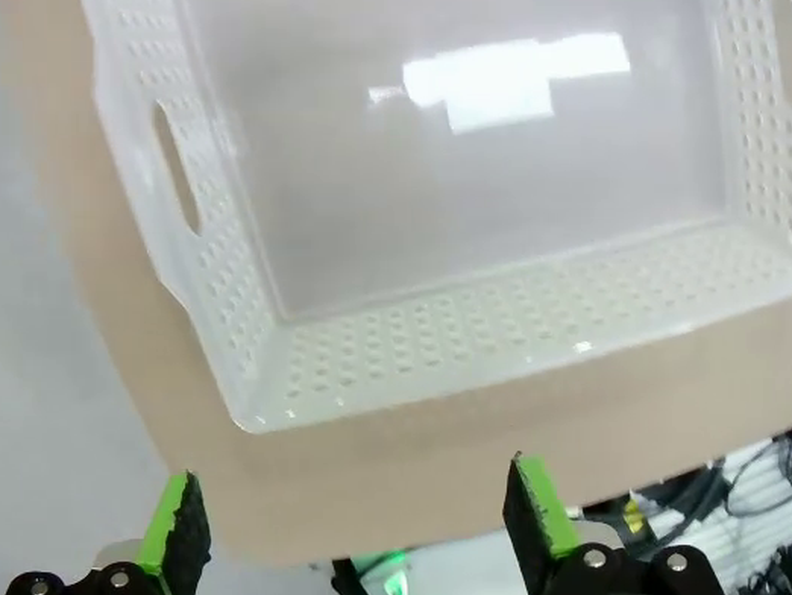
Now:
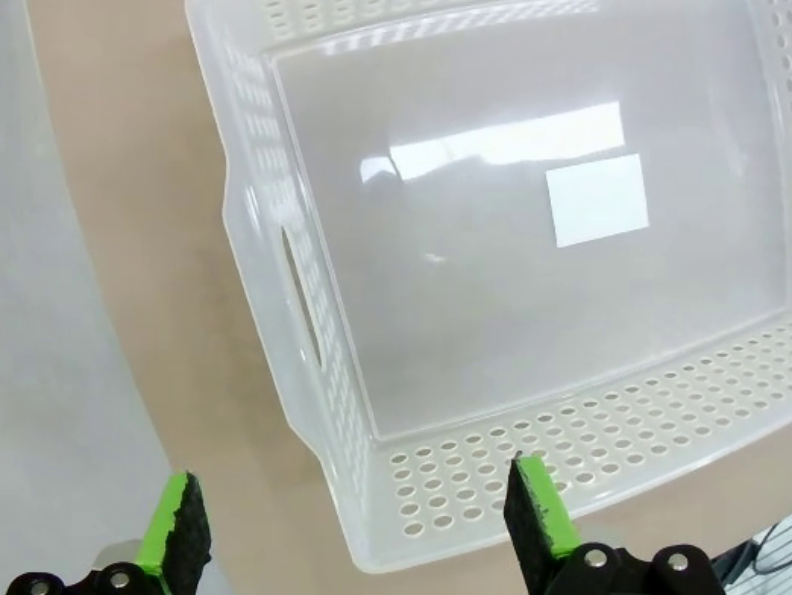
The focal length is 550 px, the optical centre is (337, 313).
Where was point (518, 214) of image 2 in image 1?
[415, 99]
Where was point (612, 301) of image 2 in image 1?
[522, 189]
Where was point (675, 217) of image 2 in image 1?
[593, 108]
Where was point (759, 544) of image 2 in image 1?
[730, 482]
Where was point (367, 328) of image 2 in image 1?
[269, 209]
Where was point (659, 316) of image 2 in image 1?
[577, 209]
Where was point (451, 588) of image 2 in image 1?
[371, 481]
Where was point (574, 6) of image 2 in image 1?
out of view
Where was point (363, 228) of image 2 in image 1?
[262, 114]
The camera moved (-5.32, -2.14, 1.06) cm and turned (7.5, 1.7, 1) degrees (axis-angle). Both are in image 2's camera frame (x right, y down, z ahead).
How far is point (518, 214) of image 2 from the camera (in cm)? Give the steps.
Same point in image 1: (415, 99)
Lens distortion: too large to triangulate
Depth by eye ≈ 23.2 cm
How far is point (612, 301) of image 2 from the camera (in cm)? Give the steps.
Same point in image 1: (522, 189)
Lens distortion: too large to triangulate
Depth by eye ≈ 24.3 cm
